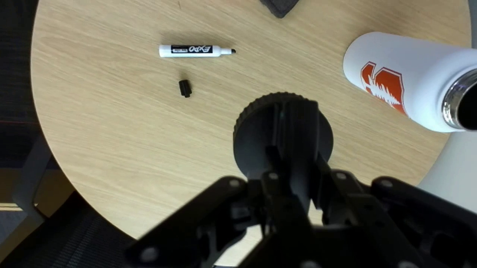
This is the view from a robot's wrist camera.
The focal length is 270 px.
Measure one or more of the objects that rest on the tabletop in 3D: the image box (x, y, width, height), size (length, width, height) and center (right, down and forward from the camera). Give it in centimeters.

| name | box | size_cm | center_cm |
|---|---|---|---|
| white dry-erase marker | [159, 45, 77, 12] | [11.6, 1.9, 1.8] | [-6.6, -13.4, 43.8] |
| black marker cap | [179, 80, 13, 18] | [2.5, 1.6, 1.6] | [-9.0, -7.9, 46.5] |

